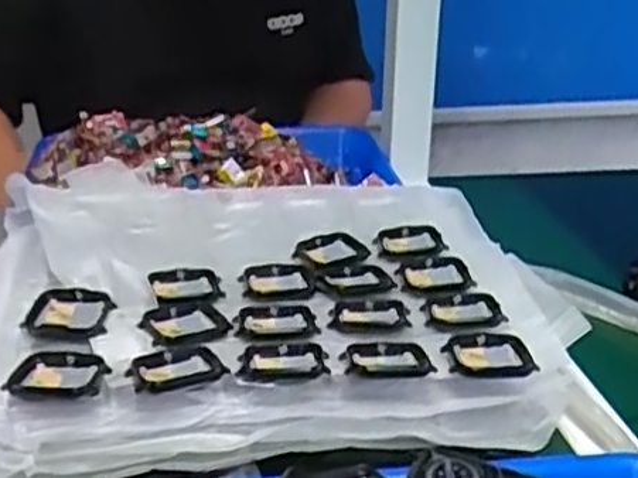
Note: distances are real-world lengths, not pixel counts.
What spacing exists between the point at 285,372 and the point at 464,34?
3.103 ft

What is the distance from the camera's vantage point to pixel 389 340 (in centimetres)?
49.4

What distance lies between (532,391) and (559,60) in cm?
112.7

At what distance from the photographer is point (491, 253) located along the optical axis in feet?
1.93

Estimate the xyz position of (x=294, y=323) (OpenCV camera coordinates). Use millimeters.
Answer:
(-14, 49, 515)

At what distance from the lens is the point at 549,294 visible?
21.27 inches

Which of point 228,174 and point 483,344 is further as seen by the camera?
point 228,174

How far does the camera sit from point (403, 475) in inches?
16.61

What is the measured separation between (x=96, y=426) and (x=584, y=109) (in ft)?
3.99

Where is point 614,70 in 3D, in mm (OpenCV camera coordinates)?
(539, -308, 1576)

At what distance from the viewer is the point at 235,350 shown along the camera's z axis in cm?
48.8

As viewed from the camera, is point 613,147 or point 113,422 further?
point 613,147

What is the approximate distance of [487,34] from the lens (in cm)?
133.9

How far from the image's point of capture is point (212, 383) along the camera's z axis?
45.6cm

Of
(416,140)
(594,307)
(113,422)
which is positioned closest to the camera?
(113,422)

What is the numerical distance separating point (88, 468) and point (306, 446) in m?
0.11

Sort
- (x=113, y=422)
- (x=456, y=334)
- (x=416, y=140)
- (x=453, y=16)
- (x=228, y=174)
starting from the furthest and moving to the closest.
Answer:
(x=453, y=16), (x=416, y=140), (x=228, y=174), (x=456, y=334), (x=113, y=422)

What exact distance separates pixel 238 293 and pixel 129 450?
13.3 centimetres

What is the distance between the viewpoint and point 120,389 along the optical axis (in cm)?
46.1

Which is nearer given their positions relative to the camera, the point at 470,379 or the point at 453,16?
the point at 470,379

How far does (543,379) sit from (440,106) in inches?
38.40

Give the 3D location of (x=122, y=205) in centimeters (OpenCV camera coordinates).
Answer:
(-14.5, -2.4, 64.9)

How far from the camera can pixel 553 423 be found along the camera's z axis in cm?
45.9
